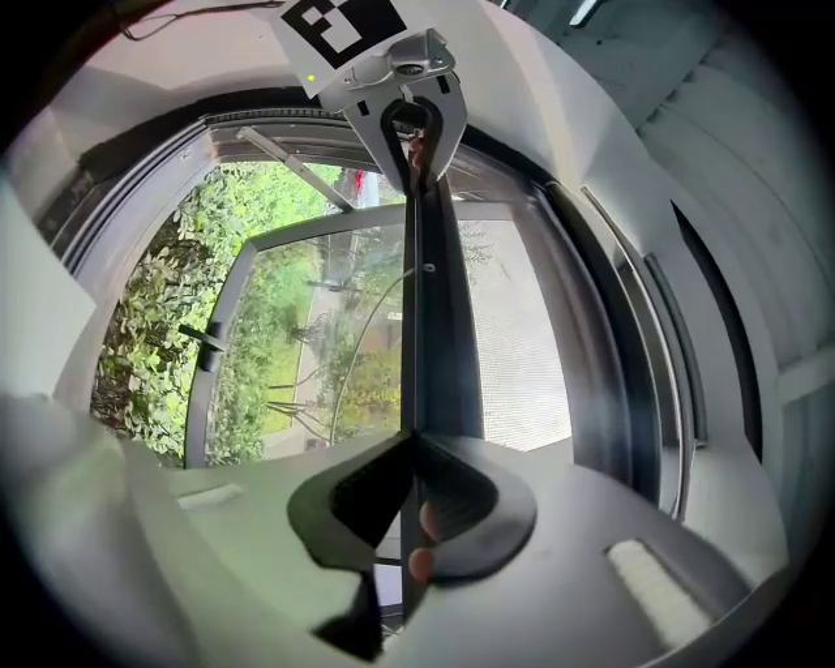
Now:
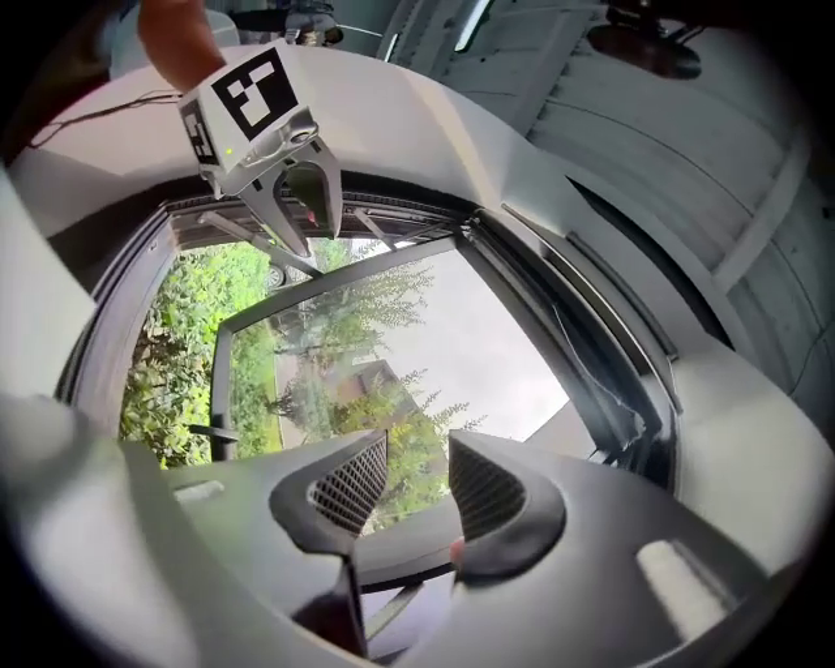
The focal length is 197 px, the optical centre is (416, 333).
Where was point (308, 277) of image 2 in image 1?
[338, 209]
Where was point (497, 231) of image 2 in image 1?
[568, 215]
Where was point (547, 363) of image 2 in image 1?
[568, 391]
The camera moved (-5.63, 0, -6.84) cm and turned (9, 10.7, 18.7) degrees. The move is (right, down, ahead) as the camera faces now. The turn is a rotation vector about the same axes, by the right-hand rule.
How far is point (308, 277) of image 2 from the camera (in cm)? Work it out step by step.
In image 1: (338, 209)
Lens distortion: too large to triangulate
Depth by eye ≈ 49.2 cm
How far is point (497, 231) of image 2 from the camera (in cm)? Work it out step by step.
In image 1: (568, 215)
Lens distortion: too large to triangulate
Depth by eye ≈ 47.3 cm
